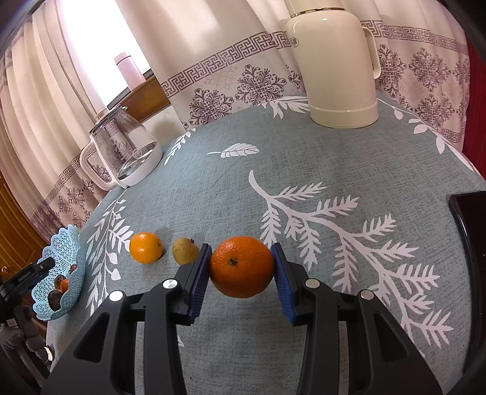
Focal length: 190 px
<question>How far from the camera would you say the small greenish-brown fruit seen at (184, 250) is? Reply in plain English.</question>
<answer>Around 0.162 m.</answer>
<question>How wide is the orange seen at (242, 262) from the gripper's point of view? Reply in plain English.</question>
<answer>That'd be about 0.036 m.</answer>
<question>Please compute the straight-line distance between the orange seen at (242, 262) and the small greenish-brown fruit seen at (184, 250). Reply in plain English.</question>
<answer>Approximately 0.086 m.</answer>
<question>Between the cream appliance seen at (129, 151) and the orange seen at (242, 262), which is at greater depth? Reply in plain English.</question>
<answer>The cream appliance is deeper.</answer>
